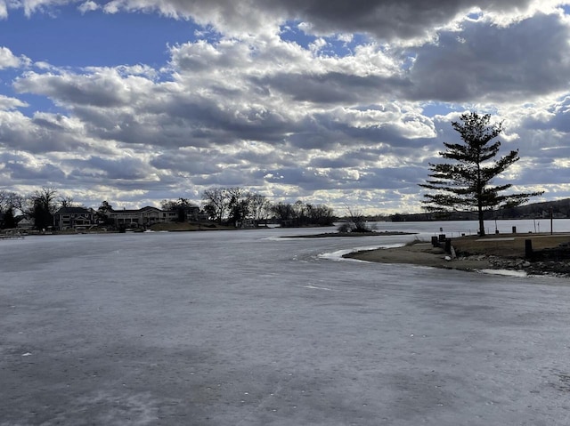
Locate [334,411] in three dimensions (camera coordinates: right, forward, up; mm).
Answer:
(601, 6480, -2415)

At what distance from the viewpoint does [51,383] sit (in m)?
7.91

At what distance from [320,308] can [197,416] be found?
29.7ft

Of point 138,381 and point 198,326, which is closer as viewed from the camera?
point 138,381

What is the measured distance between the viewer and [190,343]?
10.7 metres

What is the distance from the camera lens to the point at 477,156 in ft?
172

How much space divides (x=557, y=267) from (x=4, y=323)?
953 inches

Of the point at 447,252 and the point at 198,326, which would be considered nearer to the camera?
the point at 198,326

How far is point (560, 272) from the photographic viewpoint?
25219 mm

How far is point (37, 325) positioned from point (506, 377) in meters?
10.6

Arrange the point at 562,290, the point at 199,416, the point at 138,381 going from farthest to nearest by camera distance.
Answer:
the point at 562,290 > the point at 138,381 > the point at 199,416

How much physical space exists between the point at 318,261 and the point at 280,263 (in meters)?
2.81

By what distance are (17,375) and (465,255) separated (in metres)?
30.5

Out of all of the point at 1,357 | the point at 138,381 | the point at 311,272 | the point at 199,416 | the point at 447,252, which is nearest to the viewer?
the point at 199,416

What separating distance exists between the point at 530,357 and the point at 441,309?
5.61 m

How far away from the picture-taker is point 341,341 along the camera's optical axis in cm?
1056

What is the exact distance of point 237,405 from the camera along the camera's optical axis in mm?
6750

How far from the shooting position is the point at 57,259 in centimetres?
4109

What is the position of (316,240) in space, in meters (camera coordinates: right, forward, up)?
(4.40, 74.12, -3.84)

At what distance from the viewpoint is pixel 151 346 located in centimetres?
1045

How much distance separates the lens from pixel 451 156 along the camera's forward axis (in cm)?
5303

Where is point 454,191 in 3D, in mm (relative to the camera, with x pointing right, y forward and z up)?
(16582, 52094, 2089)

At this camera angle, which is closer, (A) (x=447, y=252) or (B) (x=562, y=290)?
(B) (x=562, y=290)
